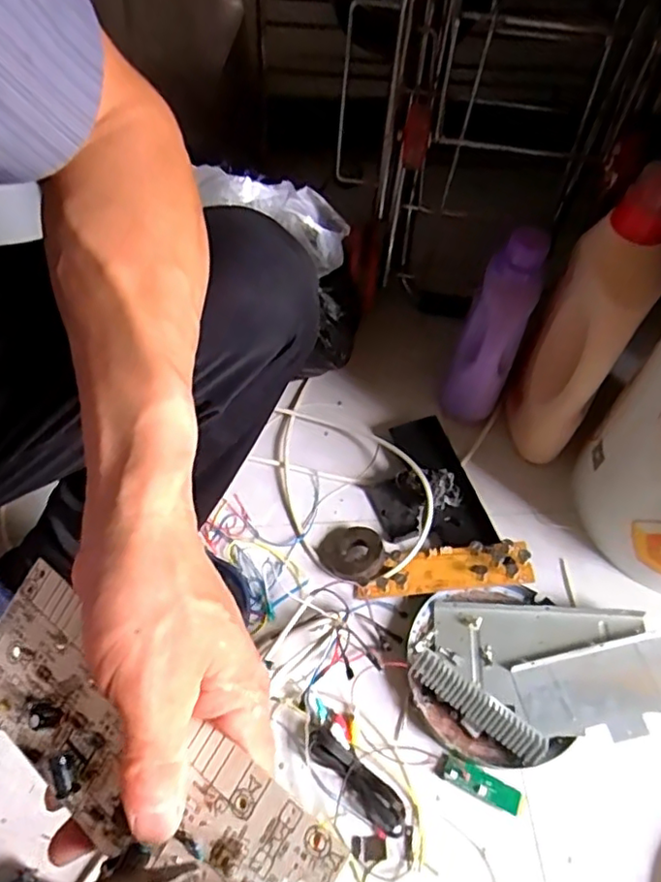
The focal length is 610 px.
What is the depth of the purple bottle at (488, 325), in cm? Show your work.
Edges: (535, 227), (456, 420)
Actual span: about 27.3 cm
Span in the image = sqrt((535 - 456)^2 + (420 - 227)^2) = 209 px
Depth = focal length * actual span / span in the image = 610 * 27.3 / 209 = 79.7 cm
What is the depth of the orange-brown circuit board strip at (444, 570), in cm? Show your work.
Edges: (354, 589), (533, 571)
Actual span: about 21.6 cm
Span in the image = sqrt((533 - 354)^2 + (589 - 571)^2) = 180 px
Depth = focal length * actual span / span in the image = 610 * 21.6 / 180 = 73.2 cm
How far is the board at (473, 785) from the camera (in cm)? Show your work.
Edges: (438, 759), (520, 805)
Actual span: about 9.7 cm
Span in the image = sqrt((520 - 438)^2 + (805 - 759)^2) = 94 px
Depth = focal length * actual span / span in the image = 610 * 9.7 / 94 = 62.9 cm
